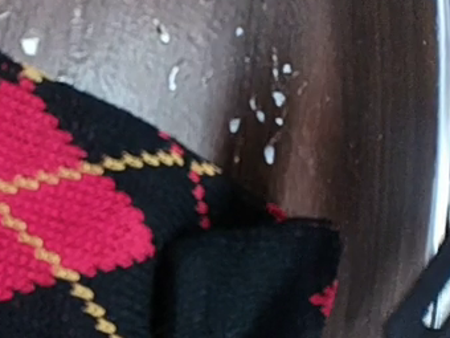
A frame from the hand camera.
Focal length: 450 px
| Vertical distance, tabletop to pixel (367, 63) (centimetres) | 0 |
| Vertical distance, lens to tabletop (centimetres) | 8 |
